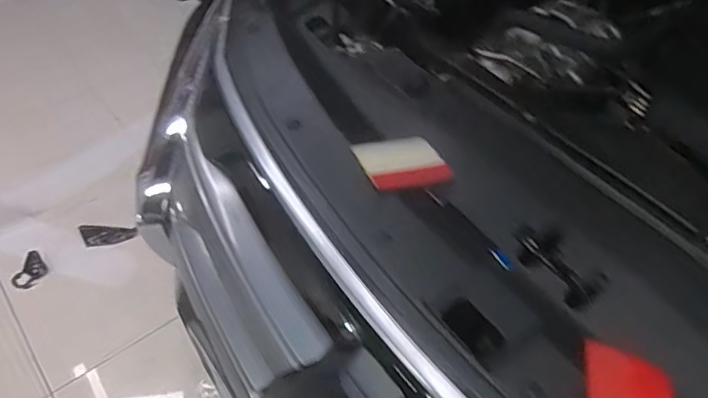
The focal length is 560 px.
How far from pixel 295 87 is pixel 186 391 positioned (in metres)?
1.16

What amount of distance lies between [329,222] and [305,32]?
13.06 inches

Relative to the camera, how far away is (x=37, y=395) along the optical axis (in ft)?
5.04

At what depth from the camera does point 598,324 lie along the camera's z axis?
1.763 ft

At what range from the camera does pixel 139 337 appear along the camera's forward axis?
5.344ft

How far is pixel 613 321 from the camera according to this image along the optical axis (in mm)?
539

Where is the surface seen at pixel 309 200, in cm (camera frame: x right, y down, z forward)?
(-5.0, 0.2, 63.4)

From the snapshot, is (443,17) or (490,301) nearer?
(490,301)

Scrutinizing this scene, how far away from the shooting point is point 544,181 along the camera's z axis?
62.2 cm

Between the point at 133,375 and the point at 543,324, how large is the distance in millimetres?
1362

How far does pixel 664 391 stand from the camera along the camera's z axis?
0.46 metres

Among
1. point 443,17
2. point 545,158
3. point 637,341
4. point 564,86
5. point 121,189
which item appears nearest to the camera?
point 637,341

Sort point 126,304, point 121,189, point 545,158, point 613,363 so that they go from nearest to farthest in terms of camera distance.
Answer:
point 613,363 < point 545,158 < point 126,304 < point 121,189

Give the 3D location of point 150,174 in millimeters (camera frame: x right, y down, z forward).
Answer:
(-330, -40, 908)

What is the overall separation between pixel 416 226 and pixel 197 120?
393 millimetres

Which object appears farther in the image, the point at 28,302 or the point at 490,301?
the point at 28,302

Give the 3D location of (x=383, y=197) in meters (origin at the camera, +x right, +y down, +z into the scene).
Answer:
(0.032, -0.002, 0.625)

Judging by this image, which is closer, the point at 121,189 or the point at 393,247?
the point at 393,247

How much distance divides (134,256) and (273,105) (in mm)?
1369

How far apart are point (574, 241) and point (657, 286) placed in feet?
0.28

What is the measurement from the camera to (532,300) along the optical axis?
0.55 metres

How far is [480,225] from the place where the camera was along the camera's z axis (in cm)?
60.9

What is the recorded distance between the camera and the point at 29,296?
5.686ft
